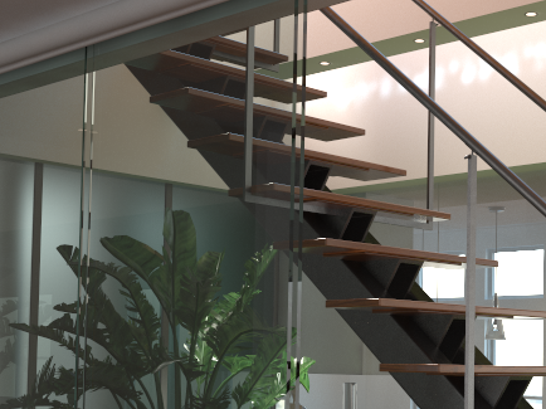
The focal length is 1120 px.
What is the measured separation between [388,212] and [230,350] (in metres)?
0.86

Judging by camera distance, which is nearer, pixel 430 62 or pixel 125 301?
pixel 125 301

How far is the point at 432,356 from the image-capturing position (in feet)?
9.85

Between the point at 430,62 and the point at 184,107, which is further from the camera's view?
the point at 430,62

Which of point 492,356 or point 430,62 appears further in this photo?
point 492,356

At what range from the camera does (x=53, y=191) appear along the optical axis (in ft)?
11.6

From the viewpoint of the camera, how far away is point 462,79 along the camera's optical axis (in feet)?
17.7

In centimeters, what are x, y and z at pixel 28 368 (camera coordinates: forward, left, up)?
(355, 76, -51)

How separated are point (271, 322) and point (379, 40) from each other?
2.30 m

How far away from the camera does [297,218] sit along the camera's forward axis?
2.76m

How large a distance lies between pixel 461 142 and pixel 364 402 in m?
1.48

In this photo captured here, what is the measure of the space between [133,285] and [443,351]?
90cm

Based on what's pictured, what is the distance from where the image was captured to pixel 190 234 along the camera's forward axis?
9.88 feet

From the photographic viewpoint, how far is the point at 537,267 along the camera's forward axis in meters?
5.10

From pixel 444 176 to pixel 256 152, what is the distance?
274 centimetres

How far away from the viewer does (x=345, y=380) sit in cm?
594

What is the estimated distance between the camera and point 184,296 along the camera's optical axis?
300cm

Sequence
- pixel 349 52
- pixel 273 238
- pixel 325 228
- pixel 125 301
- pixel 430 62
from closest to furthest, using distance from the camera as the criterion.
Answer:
pixel 273 238
pixel 125 301
pixel 325 228
pixel 430 62
pixel 349 52

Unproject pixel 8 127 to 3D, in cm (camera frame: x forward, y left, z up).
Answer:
(379, 86, 24)

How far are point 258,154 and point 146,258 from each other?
52 centimetres

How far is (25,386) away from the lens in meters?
3.55

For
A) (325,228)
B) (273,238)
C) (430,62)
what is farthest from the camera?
(430,62)

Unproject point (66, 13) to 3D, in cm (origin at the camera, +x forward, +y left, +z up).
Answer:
(338, 59, 55)
